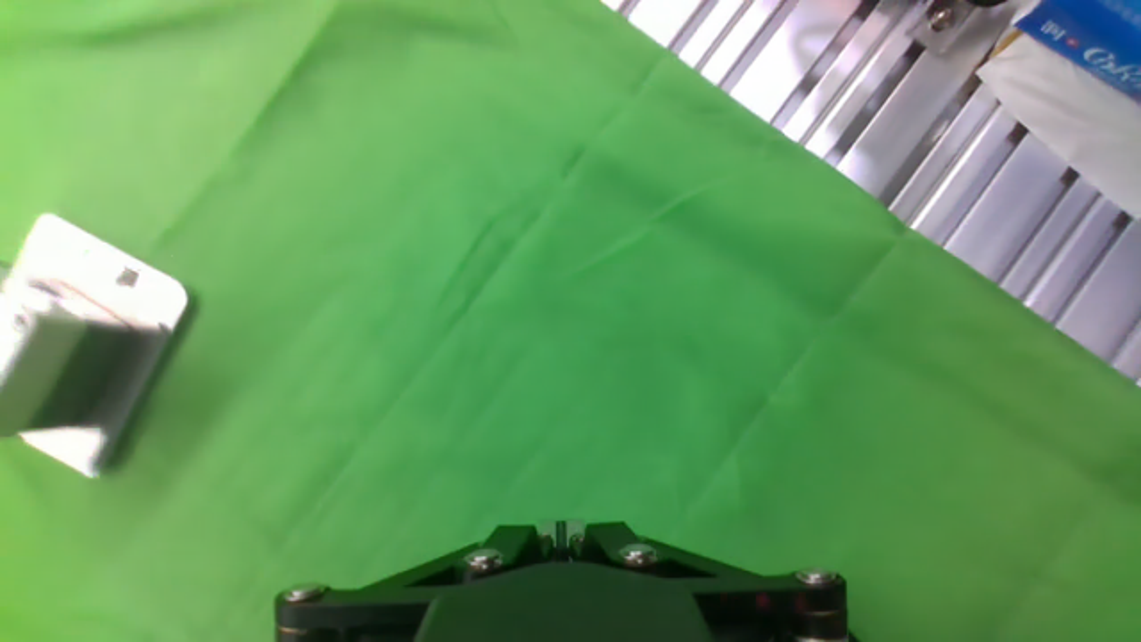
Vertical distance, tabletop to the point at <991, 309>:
1.8cm
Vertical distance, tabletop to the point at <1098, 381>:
2.3cm
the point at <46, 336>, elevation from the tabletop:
8.7cm
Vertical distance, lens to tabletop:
49.6cm
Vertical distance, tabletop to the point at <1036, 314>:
2.2cm
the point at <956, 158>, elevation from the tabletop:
0.0cm
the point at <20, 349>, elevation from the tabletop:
10.0cm
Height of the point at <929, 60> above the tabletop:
0.0cm
